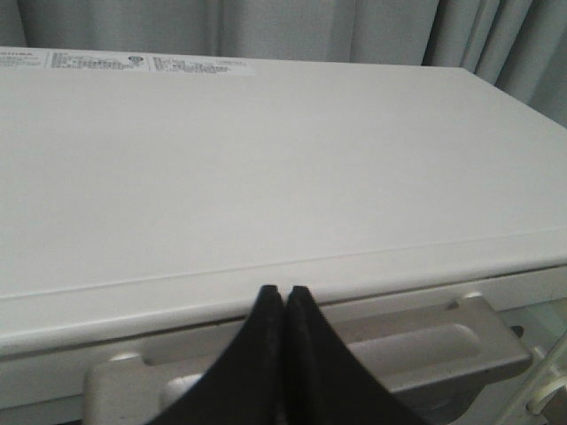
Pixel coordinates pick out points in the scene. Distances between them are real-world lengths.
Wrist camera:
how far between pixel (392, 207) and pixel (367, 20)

Around 0.301 m

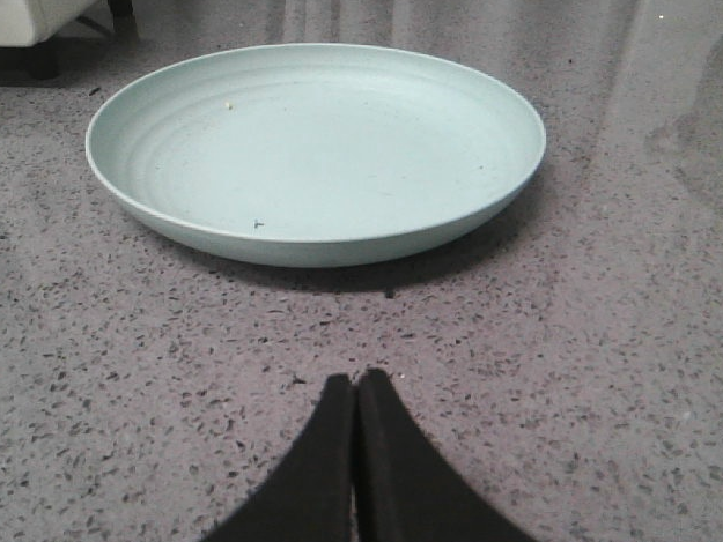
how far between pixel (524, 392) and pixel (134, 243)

Around 0.155 m

